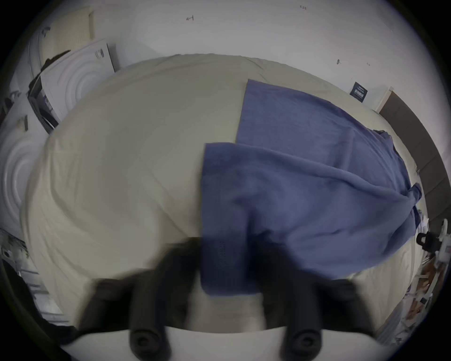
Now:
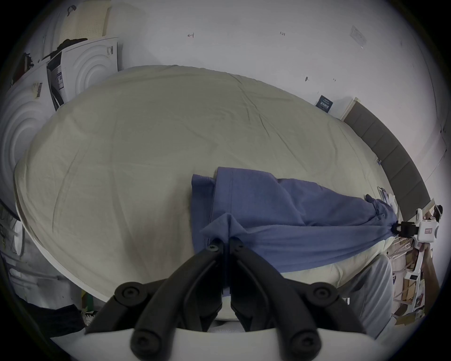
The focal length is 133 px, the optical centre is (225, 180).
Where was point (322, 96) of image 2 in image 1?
[356, 83]
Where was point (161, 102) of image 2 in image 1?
[135, 129]
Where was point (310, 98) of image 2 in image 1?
[343, 84]
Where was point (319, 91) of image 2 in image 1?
[353, 76]
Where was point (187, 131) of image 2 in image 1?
[166, 215]
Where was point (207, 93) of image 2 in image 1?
[212, 96]
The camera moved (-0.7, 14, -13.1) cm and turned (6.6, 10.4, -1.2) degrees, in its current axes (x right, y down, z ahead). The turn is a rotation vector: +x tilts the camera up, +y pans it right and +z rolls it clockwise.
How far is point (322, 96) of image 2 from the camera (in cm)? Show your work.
In image 1: (356, 83)
Lens distortion: too large to triangulate
Estimated depth ~ 86.7 cm
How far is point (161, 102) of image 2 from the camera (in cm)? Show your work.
In image 1: (135, 129)
Lens distortion: too large to triangulate
Estimated depth ~ 28.6 cm
